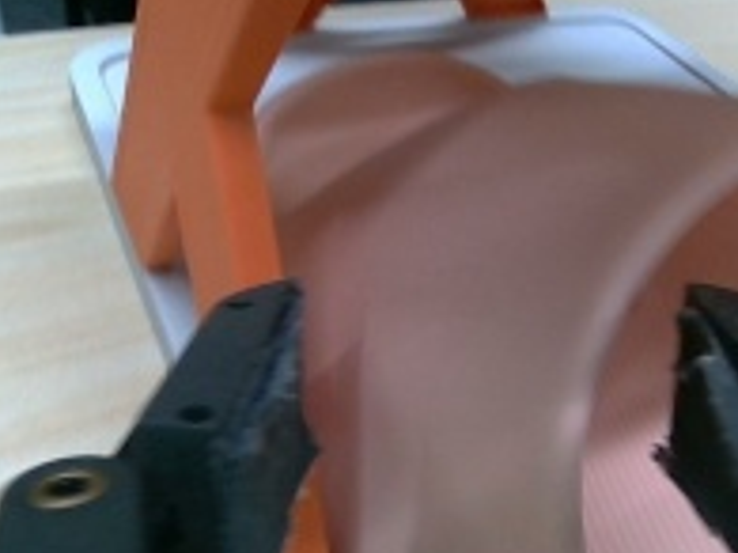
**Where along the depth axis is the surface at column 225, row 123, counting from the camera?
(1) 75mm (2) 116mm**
2

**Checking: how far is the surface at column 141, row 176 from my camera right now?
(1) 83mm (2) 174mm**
2

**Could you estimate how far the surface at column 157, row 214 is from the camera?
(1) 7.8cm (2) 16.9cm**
2

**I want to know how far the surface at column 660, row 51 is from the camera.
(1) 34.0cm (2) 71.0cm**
1

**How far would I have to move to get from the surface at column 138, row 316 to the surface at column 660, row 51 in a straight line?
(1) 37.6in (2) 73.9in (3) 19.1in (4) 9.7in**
4

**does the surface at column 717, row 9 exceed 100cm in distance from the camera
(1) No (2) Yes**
1

